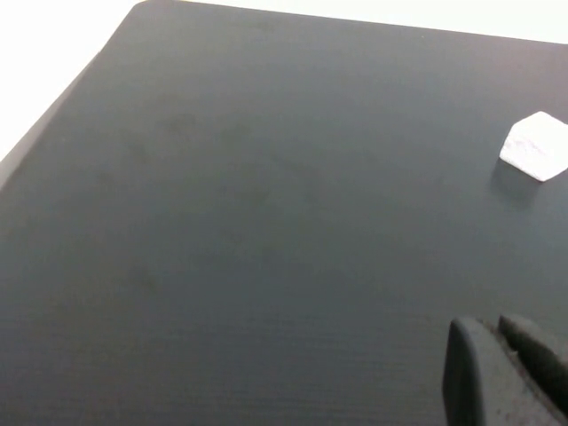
**What distance separates point column 344, row 344 from the camera?**
24.1cm.

**Could you estimate how far point column 360, row 137 is from the camera?**
38.3cm.

**Judge whether point column 141, row 320 lies more than 10cm away from the camera. Answer yes or no.**
Yes.

